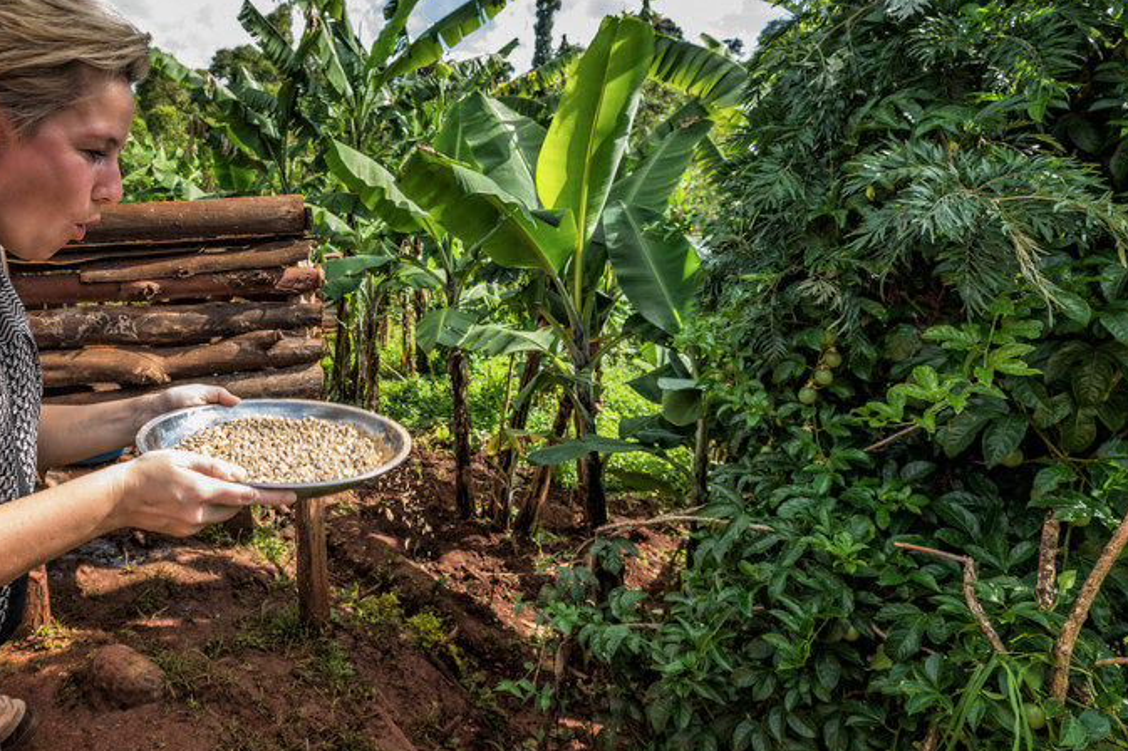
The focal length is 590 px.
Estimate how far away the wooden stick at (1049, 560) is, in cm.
95.2
